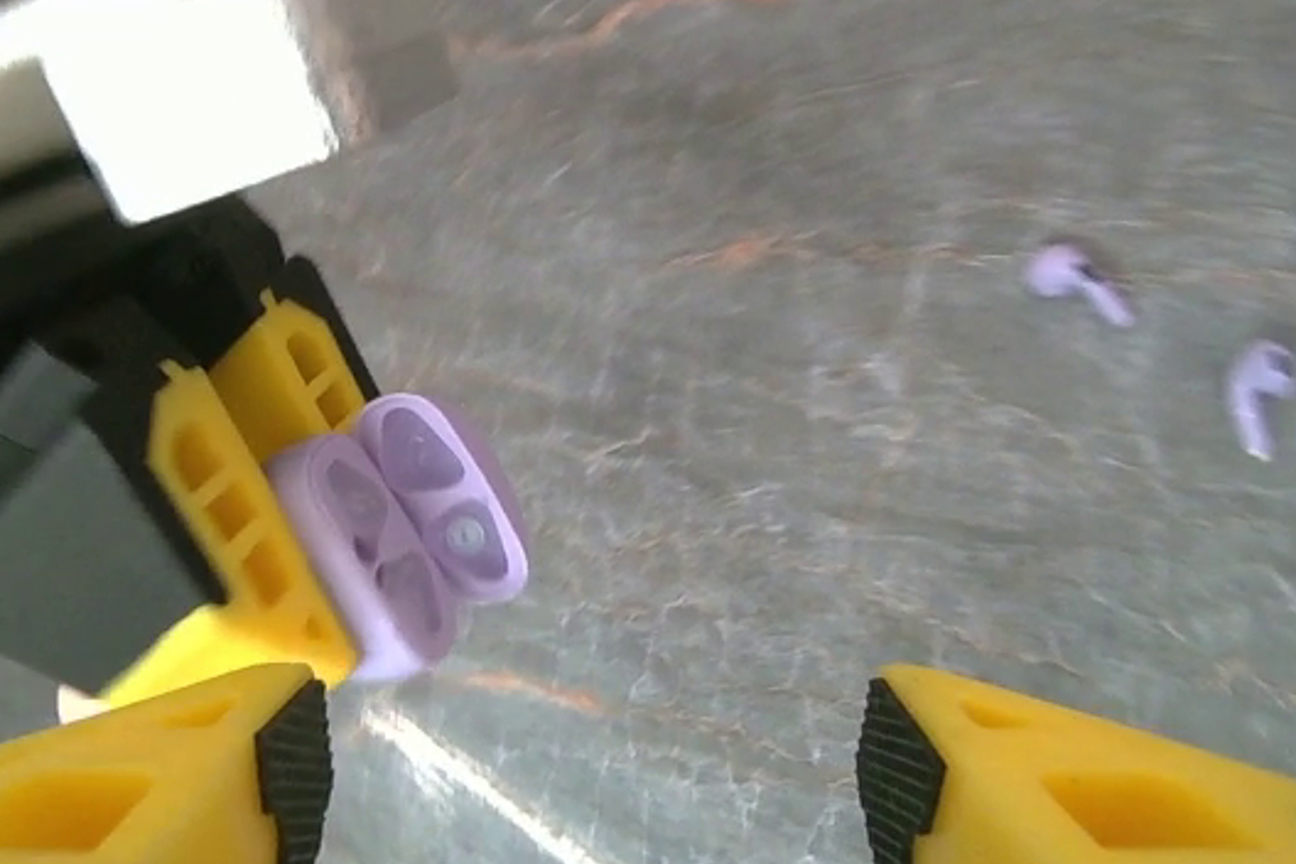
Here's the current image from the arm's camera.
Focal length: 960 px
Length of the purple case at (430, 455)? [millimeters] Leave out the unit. 46
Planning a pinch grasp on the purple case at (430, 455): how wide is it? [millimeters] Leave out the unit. 19
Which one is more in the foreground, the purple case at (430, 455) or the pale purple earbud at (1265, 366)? purple case
